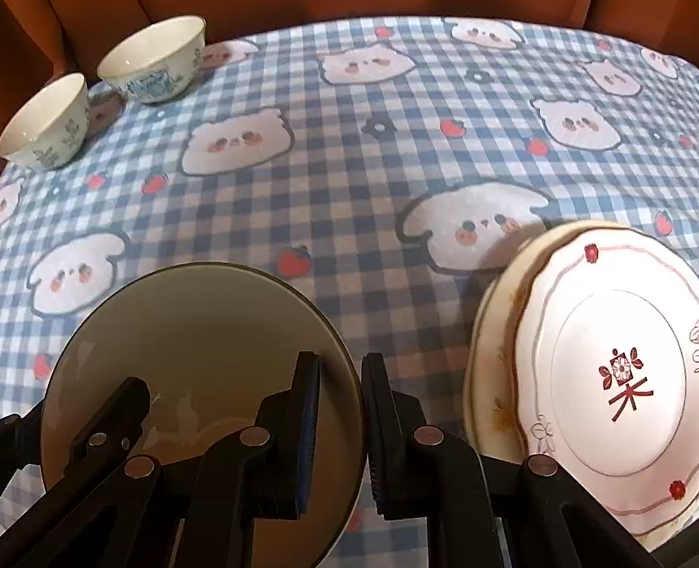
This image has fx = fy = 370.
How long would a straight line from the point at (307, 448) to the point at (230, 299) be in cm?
7.6
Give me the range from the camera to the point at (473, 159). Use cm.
27.9
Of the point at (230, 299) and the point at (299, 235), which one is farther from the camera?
point at (299, 235)
